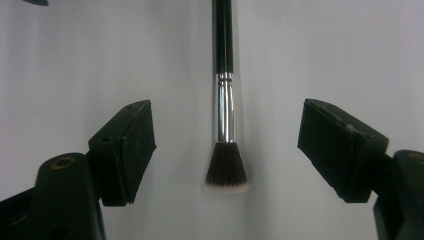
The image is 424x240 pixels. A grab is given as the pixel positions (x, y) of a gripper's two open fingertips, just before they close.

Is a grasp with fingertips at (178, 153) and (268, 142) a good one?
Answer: Yes

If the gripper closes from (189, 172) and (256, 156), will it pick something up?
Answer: Yes

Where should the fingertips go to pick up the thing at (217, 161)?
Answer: [[192, 188], [254, 142]]

